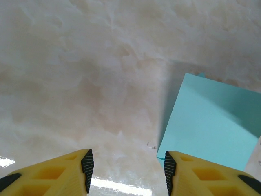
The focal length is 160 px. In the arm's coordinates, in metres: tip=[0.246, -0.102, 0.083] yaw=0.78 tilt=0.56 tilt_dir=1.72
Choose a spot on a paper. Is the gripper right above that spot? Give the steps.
Paper: at (212, 123)
Spot straight below the gripper: (103, 132)
Error right in the picture ≈ 0.104 m
Error up in the picture ≈ 0.010 m
Picture right, in the arm's axes = (cos(yaw), sin(yaw)) = (cos(0.78), sin(0.78)) = (0.711, 0.703)
Picture up, in the arm's axes = (-sin(yaw), cos(yaw)) = (-0.703, 0.711)
Move = error right · picture right + error up · picture up = 0.104 · (0.711, 0.703) + 0.010 · (-0.703, 0.711) = (0.067, 0.080) m
New position = tip + move = (0.246, -0.102) + (0.067, 0.080) = (0.313, -0.022) m
Length of the move = √(0.067² + 0.080²) = 0.104 m
Lined up (within 0.02 m)? 0.104 ≥ 0.02, so no
